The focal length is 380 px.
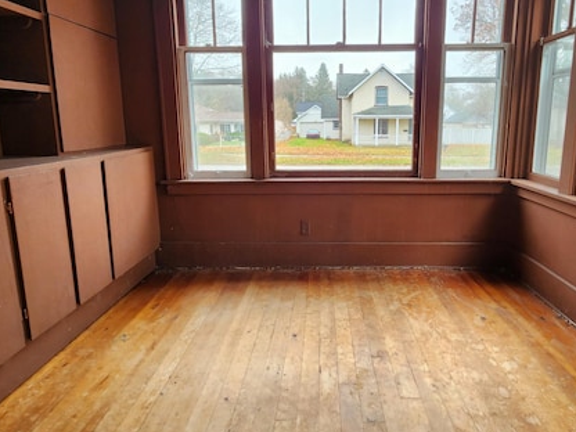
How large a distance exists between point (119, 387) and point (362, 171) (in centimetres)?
221

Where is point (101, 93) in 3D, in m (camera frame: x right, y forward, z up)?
(-1.34, 2.87, 0.90)

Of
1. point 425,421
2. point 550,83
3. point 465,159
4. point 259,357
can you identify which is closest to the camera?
point 425,421

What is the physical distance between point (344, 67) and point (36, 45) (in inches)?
80.3

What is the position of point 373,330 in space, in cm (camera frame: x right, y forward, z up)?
(52, 229, -68)

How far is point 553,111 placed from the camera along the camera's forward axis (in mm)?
2538

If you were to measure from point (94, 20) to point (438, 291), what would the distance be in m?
3.13

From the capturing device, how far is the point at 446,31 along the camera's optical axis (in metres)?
2.81

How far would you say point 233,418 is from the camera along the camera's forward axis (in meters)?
1.68

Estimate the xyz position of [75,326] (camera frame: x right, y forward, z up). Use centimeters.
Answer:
(-123, 240, -64)

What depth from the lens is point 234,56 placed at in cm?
302

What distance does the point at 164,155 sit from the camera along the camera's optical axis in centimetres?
322

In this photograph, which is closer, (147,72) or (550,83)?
(550,83)

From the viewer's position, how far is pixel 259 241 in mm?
3286

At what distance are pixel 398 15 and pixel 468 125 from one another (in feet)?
3.39

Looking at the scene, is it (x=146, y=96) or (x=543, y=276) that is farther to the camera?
(x=146, y=96)

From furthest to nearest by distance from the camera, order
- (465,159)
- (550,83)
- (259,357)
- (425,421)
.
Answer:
1. (465,159)
2. (550,83)
3. (259,357)
4. (425,421)

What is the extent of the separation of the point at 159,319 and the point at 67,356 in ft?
1.69

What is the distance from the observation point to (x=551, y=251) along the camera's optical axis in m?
2.48

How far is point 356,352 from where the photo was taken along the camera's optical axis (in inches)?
82.1

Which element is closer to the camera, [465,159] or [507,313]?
[507,313]

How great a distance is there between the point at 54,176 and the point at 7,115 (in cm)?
66

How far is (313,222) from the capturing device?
3.21 meters
